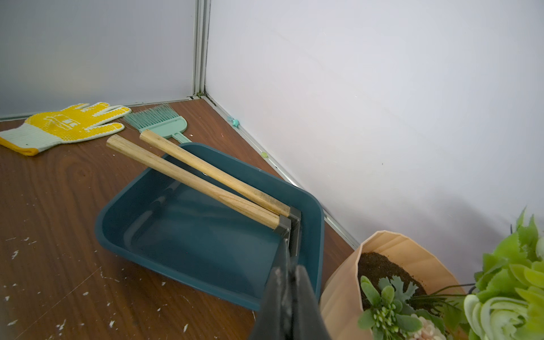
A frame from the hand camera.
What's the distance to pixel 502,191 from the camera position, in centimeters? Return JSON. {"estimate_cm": 29.7}
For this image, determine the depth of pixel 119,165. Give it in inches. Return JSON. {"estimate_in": 17.0}
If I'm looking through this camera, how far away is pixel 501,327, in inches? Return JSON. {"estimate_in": 5.7}
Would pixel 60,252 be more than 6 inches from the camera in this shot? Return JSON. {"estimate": true}
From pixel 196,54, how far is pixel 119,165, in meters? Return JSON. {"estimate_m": 0.413}
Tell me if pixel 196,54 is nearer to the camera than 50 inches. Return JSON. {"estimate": true}
